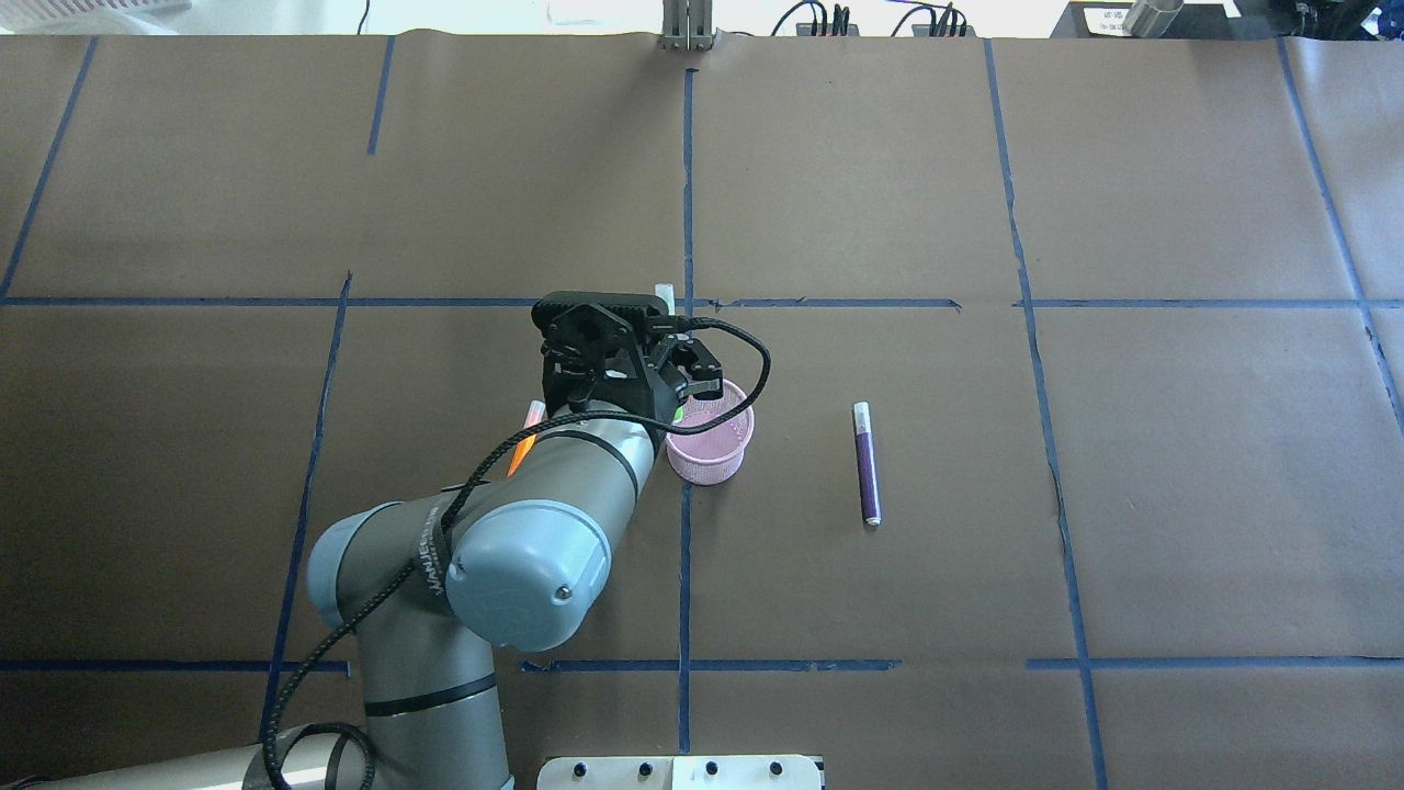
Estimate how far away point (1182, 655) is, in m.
0.764
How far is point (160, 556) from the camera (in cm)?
78.8
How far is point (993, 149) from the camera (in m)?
0.978
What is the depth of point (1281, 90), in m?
1.020
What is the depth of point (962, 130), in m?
0.987
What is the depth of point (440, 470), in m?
0.825
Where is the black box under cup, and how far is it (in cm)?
(1197, 20), 110.5 cm
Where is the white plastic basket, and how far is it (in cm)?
(23, 17), 114.2 cm
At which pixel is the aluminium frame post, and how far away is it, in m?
(687, 25), 0.992 m
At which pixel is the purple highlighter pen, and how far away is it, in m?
(862, 412), 0.851 m
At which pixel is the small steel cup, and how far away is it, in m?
(1146, 19), 1.075 m
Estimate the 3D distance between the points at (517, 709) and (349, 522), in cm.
35.6
